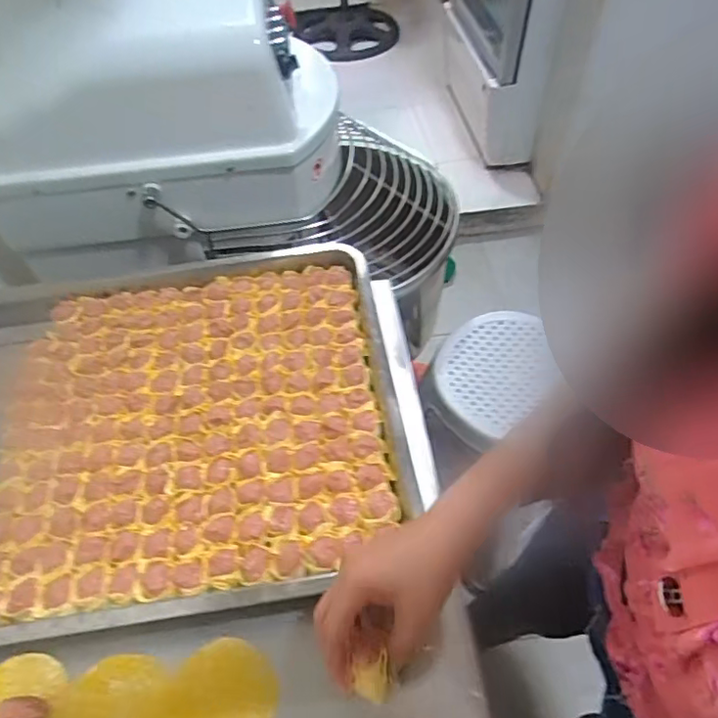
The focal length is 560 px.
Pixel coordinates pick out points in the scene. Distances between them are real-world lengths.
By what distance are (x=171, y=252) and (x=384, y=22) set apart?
2.129 m

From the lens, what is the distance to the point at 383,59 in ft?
7.870

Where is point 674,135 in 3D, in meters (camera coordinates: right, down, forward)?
(0.820, -0.585, 1.474)

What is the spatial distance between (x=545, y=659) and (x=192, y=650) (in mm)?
853

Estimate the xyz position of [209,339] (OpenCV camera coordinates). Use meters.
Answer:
(-0.168, -0.023, 0.627)

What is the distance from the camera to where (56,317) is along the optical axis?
2.122 ft

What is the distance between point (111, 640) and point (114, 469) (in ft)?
0.481

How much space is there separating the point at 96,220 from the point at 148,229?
0.072 meters

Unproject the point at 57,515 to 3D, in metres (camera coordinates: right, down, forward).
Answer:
(-0.277, 0.142, 0.515)

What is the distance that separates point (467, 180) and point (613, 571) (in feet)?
5.198

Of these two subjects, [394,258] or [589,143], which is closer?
[394,258]

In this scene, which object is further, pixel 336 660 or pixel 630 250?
pixel 630 250

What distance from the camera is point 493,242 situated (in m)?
1.784

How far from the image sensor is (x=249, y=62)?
708 millimetres

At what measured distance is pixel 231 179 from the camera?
763mm

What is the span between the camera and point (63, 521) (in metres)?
0.512

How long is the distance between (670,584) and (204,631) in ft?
1.198

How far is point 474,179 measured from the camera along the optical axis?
1.819 metres

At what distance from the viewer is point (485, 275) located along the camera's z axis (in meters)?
1.764

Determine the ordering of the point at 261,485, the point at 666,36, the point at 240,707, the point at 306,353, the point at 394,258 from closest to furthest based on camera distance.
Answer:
1. the point at 240,707
2. the point at 261,485
3. the point at 306,353
4. the point at 394,258
5. the point at 666,36

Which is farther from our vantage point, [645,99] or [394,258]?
[645,99]

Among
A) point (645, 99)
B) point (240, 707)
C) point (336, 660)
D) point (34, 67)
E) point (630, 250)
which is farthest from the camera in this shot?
point (630, 250)

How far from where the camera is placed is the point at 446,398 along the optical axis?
0.943 metres
